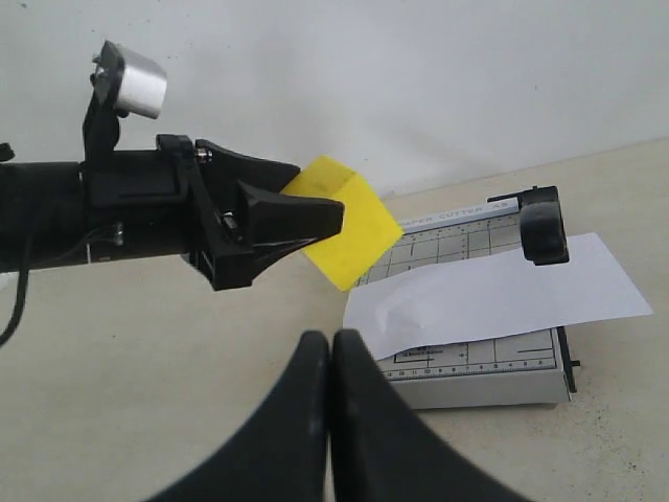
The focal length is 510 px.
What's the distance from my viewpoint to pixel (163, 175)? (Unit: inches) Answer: 11.4 inches
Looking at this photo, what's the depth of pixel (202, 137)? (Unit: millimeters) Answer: 750 millimeters
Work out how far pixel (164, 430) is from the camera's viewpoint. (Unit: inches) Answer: 20.0 inches
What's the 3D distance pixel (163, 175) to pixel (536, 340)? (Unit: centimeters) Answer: 27.7 centimeters
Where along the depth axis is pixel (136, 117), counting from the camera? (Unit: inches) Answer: 29.8 inches
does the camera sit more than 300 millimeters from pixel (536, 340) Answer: Yes
